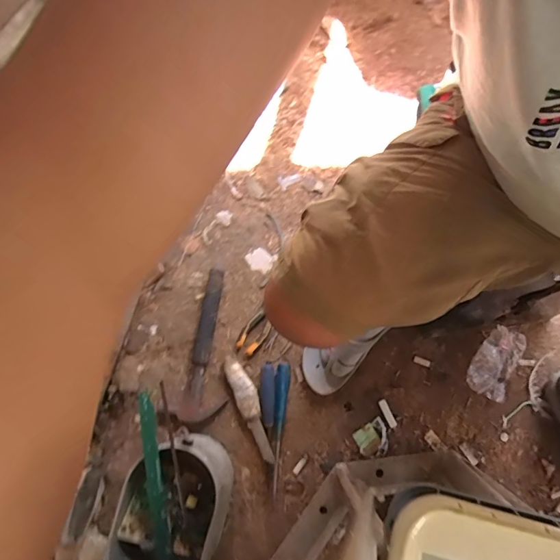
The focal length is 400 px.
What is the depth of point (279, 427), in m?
0.760
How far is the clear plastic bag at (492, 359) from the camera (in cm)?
77.2
